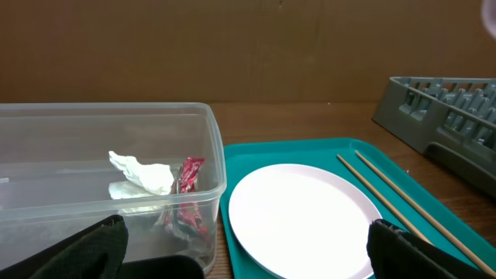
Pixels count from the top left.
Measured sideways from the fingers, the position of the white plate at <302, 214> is 68 mm right.
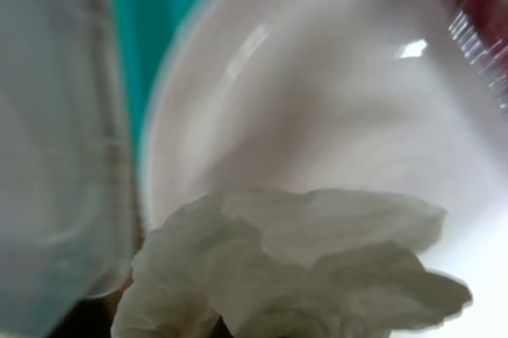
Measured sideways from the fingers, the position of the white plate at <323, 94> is 25 mm right.
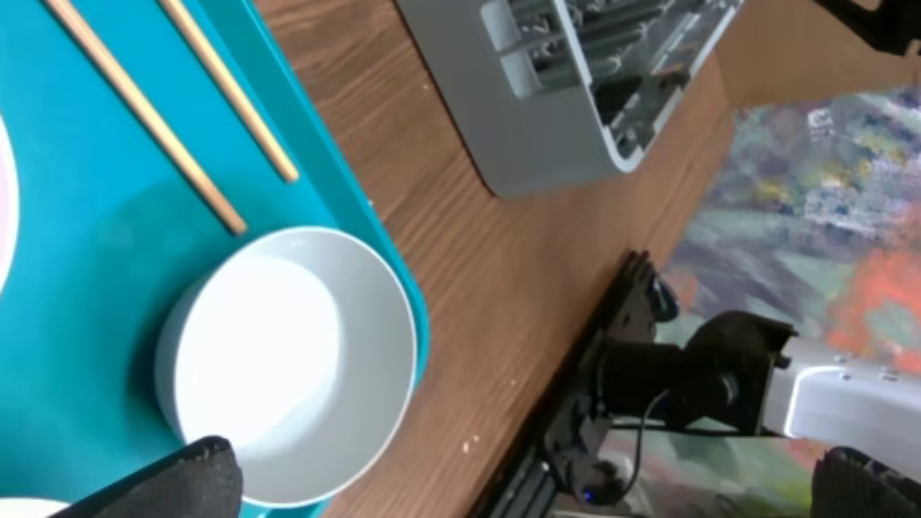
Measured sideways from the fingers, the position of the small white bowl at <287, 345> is 120 mm left.
